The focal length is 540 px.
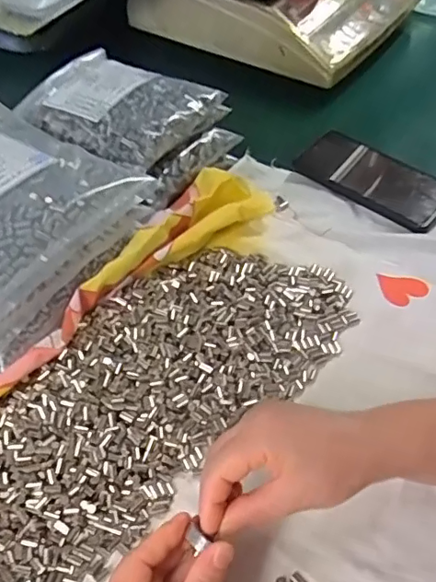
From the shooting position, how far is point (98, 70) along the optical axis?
0.585 meters

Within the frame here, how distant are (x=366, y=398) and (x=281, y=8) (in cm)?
50.5

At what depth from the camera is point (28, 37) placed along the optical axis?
31.98 inches

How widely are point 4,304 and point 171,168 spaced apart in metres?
0.217

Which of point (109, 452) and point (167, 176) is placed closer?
point (109, 452)

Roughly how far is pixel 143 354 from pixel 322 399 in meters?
0.150

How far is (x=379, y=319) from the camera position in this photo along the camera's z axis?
474mm

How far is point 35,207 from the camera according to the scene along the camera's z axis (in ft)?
1.441

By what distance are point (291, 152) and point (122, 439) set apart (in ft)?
1.812

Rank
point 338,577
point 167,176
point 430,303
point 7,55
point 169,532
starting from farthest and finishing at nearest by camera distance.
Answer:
point 7,55
point 167,176
point 430,303
point 338,577
point 169,532

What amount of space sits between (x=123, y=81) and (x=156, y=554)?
1.450ft

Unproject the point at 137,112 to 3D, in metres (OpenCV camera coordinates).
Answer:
(-0.073, -0.160, 0.533)

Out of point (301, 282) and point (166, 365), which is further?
point (301, 282)

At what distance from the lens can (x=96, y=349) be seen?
45.4 centimetres

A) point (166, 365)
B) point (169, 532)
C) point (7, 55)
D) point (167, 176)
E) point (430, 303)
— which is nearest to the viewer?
point (169, 532)

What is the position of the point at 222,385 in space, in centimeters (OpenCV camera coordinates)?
(0.4, 7.6, 42.2)

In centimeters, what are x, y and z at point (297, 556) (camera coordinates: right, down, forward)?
(5.4, 18.0, 34.3)

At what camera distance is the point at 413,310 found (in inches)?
18.75

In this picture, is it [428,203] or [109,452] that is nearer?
[109,452]

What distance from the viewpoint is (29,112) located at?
557 mm

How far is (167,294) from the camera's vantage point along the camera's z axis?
48.7 cm

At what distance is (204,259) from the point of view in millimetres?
527

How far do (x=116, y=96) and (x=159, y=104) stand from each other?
0.041m
